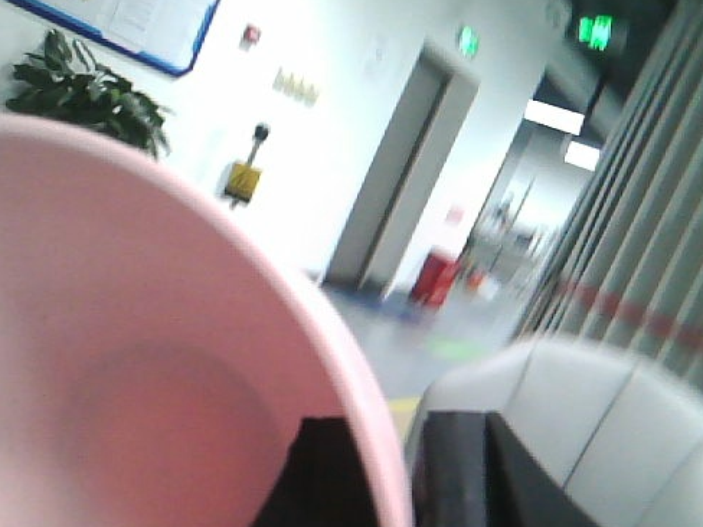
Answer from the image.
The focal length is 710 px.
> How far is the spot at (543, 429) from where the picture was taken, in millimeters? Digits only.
1109
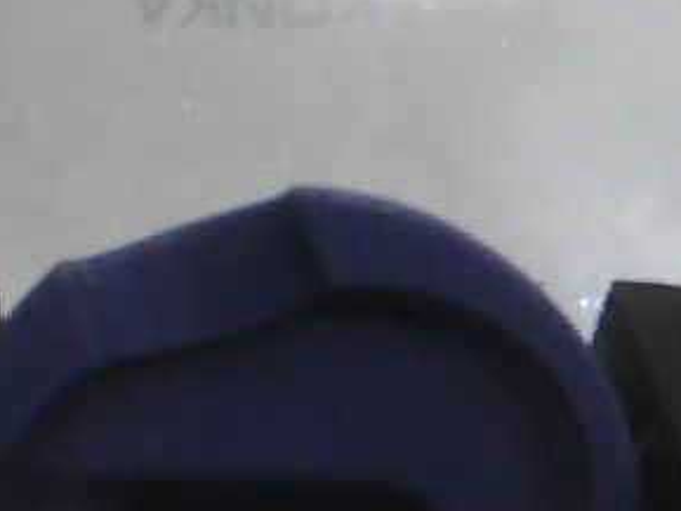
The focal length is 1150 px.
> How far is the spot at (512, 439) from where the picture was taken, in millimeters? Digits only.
88
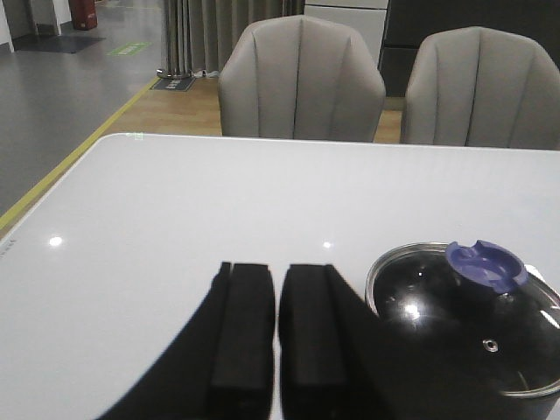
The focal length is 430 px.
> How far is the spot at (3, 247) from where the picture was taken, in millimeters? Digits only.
553
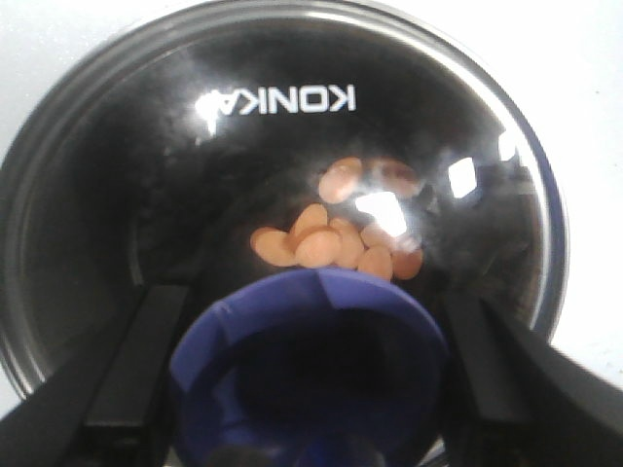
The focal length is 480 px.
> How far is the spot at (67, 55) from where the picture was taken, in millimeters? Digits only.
221
